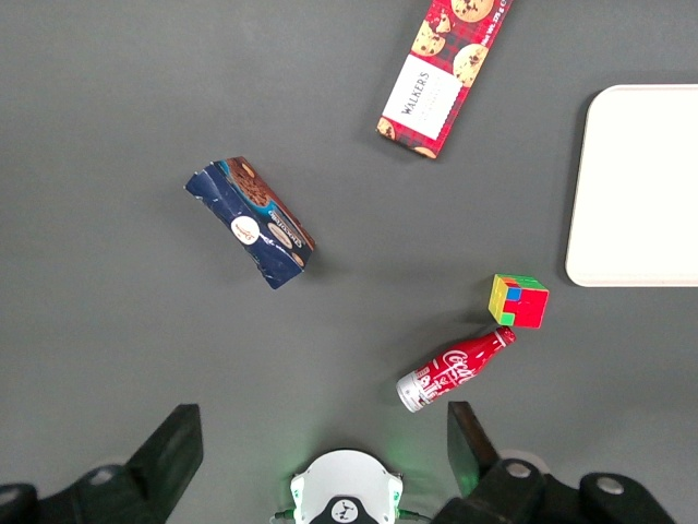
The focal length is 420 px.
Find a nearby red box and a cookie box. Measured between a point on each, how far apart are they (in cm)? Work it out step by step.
Nearby red box: at (441, 73), depth ≈ 45.2 cm
Cookie box: at (254, 222), depth ≈ 41.8 cm
Offset in the image plane ≈ 25.2 cm
Depth offset = 45.2 - 41.8 = 3.4 cm
Distance = sqrt(offset in the image plane^2 + depth offset^2) = sqrt(25.2^2 + 3.4^2) = 25.4 cm
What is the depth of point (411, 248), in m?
0.56
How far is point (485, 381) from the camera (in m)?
0.61
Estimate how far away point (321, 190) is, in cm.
52.9
